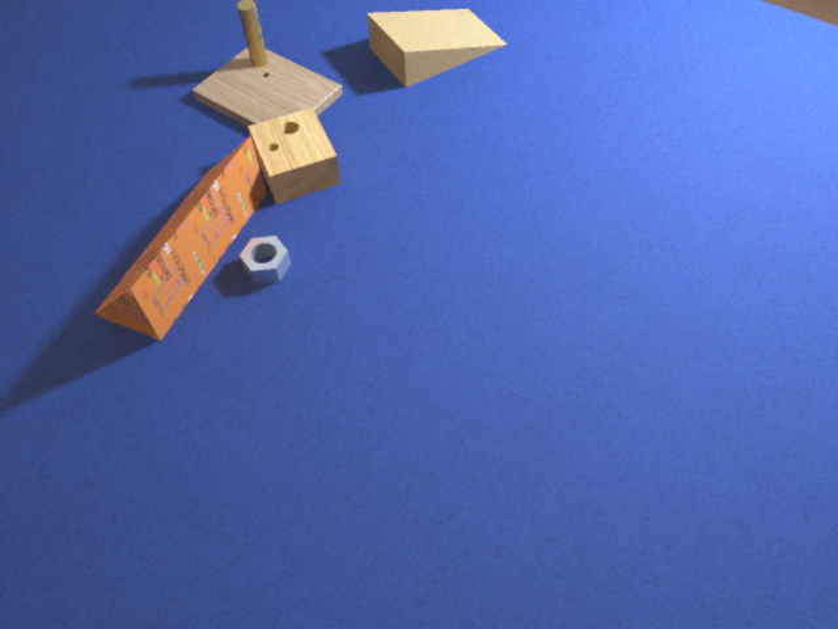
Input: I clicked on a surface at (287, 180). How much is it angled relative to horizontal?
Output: Approximately 90 degrees.
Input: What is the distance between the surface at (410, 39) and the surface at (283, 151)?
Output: Approximately 17.5cm.
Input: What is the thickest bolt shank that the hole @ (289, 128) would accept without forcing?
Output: Approximately 1.5cm.
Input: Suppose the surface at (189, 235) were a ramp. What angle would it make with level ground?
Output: Approximately 90 degrees.
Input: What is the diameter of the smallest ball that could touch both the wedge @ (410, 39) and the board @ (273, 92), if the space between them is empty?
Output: Approximately 5.4cm.
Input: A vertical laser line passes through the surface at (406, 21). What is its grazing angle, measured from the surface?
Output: Approximately 71 degrees.
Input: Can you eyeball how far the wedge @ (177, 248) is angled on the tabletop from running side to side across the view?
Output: Approximately 67 degrees.
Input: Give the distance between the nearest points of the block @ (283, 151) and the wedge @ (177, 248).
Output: Approximately 0.4cm.
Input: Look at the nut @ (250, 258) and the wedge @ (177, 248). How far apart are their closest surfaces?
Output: Approximately 2.3cm.
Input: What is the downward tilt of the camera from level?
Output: Approximately 56 degrees.
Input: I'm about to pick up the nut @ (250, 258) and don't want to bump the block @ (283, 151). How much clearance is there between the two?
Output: Approximately 4.9cm.
